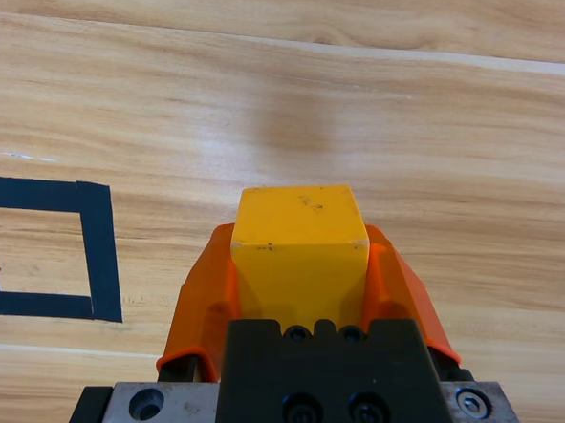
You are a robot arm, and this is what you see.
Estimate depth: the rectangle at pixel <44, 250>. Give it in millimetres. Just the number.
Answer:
239
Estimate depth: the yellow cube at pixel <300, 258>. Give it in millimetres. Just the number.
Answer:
112
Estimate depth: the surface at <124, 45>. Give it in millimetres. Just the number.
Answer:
192
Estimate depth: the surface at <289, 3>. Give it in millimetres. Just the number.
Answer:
184
